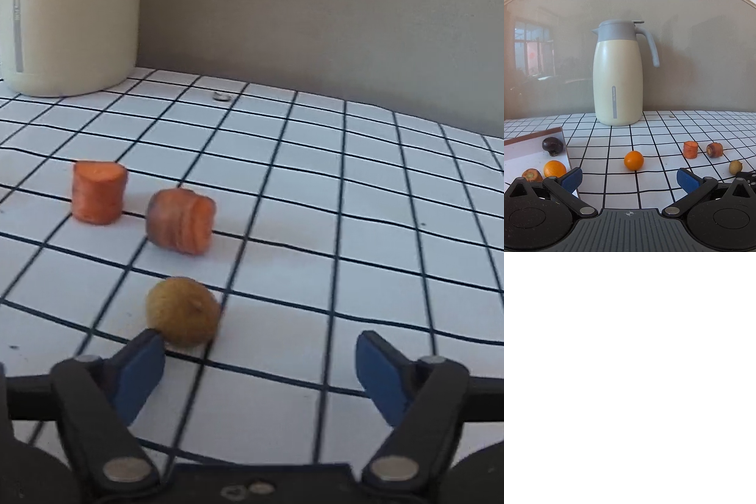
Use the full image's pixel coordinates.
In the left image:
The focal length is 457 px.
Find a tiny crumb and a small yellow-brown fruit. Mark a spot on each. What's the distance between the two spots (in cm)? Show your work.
Tiny crumb: pixel (222, 97), depth ≈ 38.5 cm
Small yellow-brown fruit: pixel (183, 313), depth ≈ 16.5 cm
Gap in the image plane ≈ 14.8 cm
Depth gap = 38.5 - 16.5 = 22.0 cm
Total distance = √(gap in the image plane² + depth gap²) = √(14.8² + 22.0²) = 26.5 cm
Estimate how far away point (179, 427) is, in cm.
14.5
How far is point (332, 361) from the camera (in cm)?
17.8
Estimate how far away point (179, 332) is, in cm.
16.6
